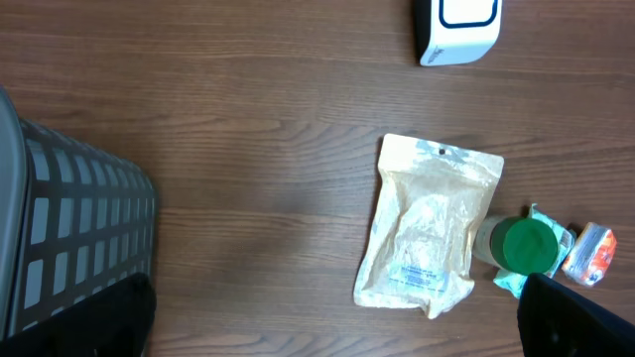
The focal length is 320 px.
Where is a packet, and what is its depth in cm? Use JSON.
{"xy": [440, 178], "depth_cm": 41.9}
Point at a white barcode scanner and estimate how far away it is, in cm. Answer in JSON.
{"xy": [457, 24], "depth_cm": 38.5}
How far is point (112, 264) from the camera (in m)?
0.277
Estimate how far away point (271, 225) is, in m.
0.426
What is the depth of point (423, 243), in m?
0.410
